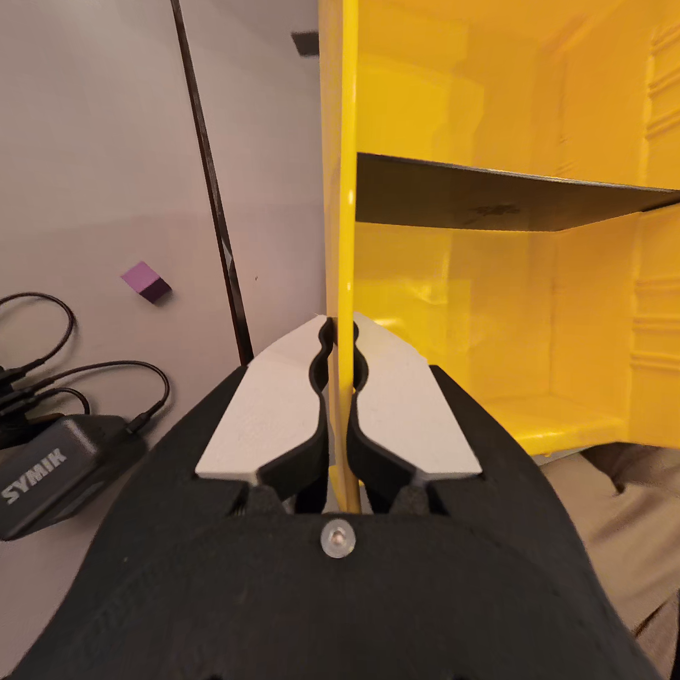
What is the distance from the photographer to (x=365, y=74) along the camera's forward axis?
17.3 centimetres

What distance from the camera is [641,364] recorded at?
176mm

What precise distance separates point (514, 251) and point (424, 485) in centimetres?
20.1

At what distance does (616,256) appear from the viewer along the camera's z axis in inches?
7.19

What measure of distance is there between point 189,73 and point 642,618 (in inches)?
29.63

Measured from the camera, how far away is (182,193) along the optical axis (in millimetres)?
326

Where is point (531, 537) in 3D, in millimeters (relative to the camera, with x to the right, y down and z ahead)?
(35, 36, 52)

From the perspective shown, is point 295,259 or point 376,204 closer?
point 376,204

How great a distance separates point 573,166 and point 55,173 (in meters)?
0.49

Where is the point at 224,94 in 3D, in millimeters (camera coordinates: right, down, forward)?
(-147, -312, 362)

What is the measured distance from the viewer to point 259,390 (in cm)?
8.4

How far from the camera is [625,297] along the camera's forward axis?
0.592ft

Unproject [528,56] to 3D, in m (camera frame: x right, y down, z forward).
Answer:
(0.127, -0.191, 0.192)

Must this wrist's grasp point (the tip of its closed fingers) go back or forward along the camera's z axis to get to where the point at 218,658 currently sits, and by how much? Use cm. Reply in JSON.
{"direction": "back", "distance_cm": 10.5}

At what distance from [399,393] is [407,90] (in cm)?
19.9

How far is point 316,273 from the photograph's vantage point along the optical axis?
1.007 feet

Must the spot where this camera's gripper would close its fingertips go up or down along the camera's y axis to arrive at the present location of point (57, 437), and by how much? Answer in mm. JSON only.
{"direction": "down", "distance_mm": 77}

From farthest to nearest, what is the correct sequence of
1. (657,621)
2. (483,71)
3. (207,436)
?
1. (657,621)
2. (483,71)
3. (207,436)

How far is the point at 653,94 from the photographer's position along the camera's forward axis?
0.526 ft

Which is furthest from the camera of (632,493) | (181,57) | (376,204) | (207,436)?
(181,57)

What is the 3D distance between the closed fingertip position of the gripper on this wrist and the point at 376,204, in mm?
67

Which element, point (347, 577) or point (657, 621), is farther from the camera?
point (657, 621)

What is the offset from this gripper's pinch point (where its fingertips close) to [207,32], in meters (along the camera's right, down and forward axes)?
(-0.181, -0.408, 0.245)

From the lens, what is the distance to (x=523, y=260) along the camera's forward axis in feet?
0.67

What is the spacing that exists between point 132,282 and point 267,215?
0.15 metres

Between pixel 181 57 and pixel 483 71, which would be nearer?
pixel 483 71

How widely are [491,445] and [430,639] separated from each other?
4.2cm
